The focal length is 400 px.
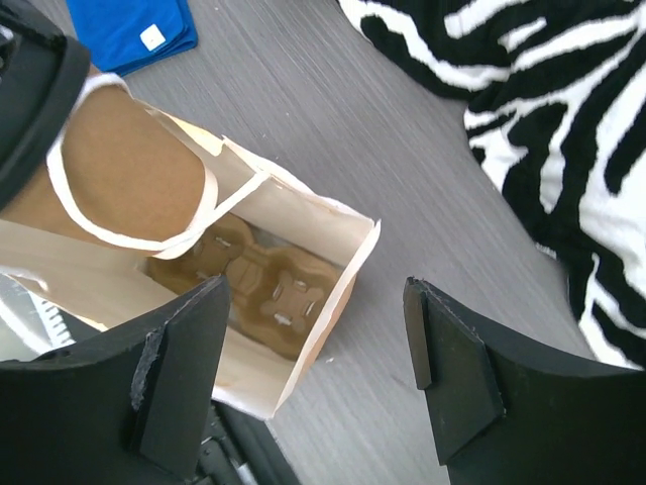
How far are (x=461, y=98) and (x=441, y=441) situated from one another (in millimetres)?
460

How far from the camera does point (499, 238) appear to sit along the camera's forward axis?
463 millimetres

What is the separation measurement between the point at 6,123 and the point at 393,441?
16.90 inches

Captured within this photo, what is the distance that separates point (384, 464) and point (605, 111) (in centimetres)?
40.7

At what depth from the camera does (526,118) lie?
40.5 centimetres

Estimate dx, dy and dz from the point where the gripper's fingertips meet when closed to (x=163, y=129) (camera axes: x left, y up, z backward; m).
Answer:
(0.077, 0.073, -0.044)

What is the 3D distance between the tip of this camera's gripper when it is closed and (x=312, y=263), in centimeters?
28.1

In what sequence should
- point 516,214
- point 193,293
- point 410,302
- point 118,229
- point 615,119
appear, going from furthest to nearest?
point 516,214 → point 615,119 → point 118,229 → point 410,302 → point 193,293

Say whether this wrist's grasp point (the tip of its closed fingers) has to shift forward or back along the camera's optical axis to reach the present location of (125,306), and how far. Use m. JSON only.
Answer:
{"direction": "forward", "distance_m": 0.116}

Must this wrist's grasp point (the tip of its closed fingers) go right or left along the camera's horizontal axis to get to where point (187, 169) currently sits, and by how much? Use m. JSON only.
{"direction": "left", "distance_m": 0.067}

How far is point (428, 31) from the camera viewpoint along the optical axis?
1.511 ft

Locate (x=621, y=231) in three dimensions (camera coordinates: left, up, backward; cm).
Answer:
(-28.4, 1.0, -37.4)

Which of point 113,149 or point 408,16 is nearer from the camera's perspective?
point 113,149

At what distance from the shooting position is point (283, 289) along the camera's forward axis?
441 mm

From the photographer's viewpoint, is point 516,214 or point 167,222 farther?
point 516,214

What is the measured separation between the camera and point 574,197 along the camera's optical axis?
39.6 cm

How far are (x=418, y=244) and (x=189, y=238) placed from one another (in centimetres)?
31.4

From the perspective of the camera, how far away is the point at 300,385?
44.2cm

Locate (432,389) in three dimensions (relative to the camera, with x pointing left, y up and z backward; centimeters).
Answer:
(-3.3, -4.5, -12.1)

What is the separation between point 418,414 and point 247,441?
19.1 cm

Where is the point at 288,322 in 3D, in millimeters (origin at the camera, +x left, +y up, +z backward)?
(40, -89, -436)

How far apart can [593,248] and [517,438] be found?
1.441ft

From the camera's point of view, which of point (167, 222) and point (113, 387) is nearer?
point (113, 387)

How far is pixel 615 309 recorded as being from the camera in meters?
0.427

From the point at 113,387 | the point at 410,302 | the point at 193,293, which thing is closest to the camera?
the point at 113,387

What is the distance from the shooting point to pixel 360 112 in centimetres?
50.2

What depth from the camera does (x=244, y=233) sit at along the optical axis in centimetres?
43.8
